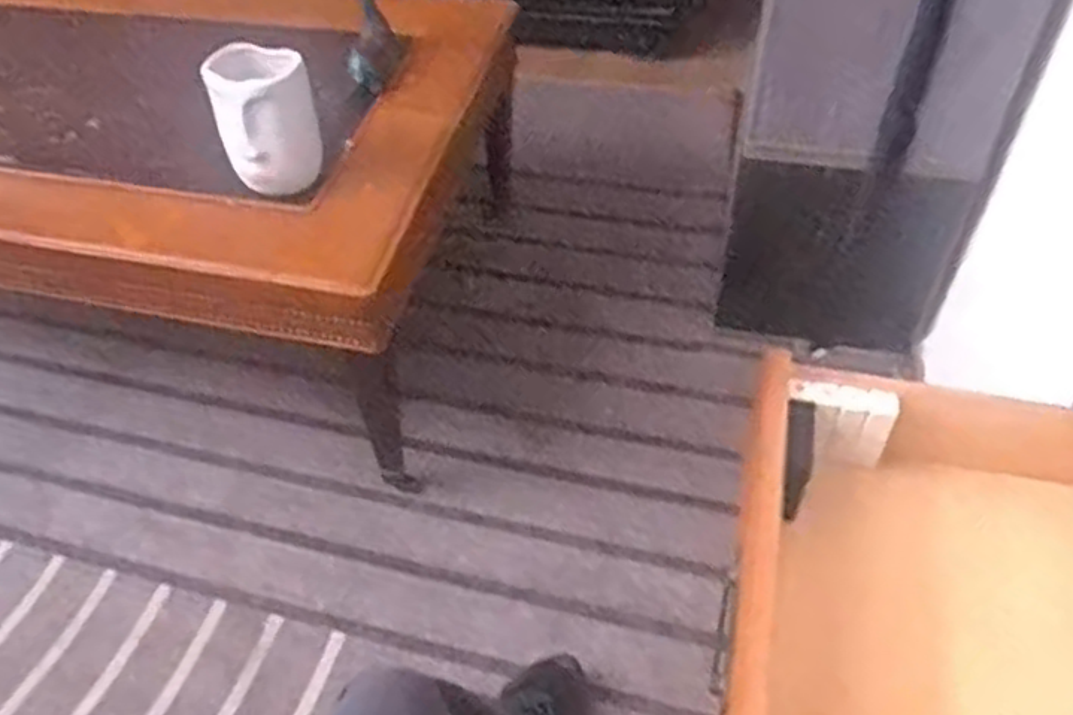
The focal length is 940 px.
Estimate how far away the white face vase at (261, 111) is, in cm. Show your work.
Endpoints: (244, 42), (291, 197)
Actual span ≈ 22.1 cm
Span in pixels = sqrt((291 - 244)^2 + (197 - 42)^2) = 162 px
Depth = focal length * actual span / span in pixels = 940 * 22.1 / 162 = 128.2 cm
